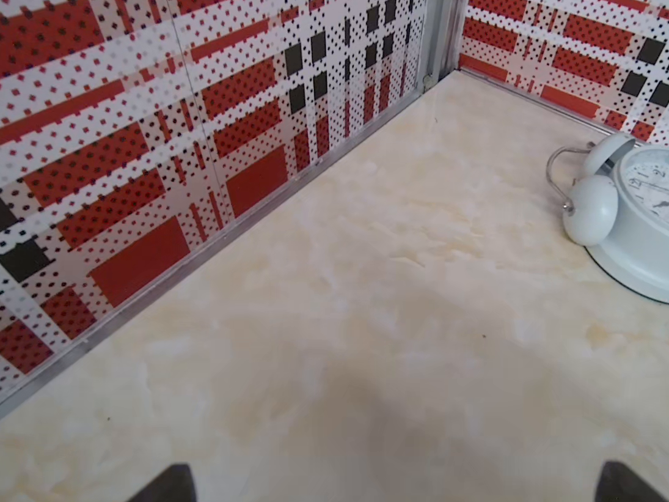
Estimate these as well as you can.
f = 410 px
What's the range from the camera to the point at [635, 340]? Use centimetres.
25.2
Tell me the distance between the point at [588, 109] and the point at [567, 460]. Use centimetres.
39.1
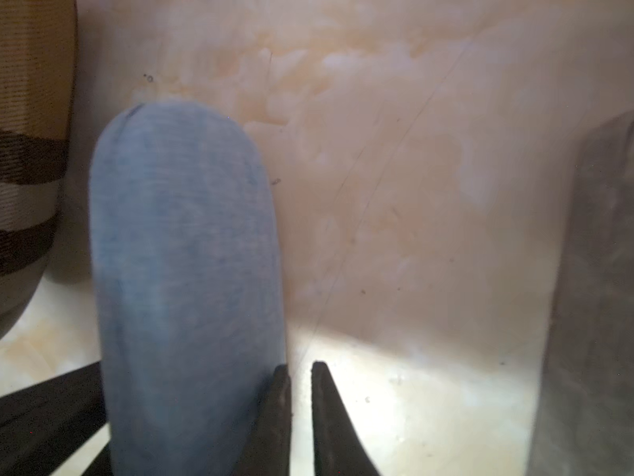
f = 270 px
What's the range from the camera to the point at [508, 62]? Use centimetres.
10.5
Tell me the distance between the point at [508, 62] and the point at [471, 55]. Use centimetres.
1.3
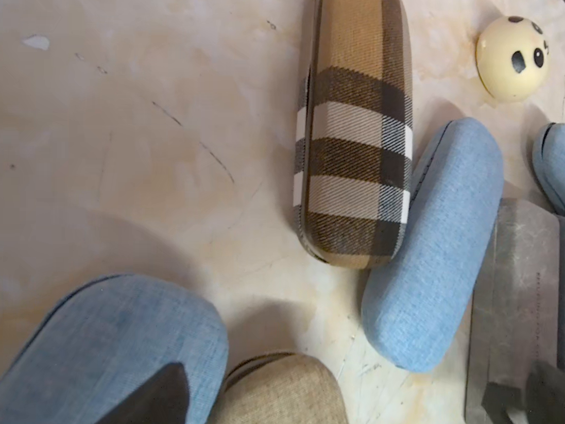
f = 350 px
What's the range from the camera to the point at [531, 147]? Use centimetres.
30.1
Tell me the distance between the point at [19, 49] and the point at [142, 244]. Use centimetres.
7.9
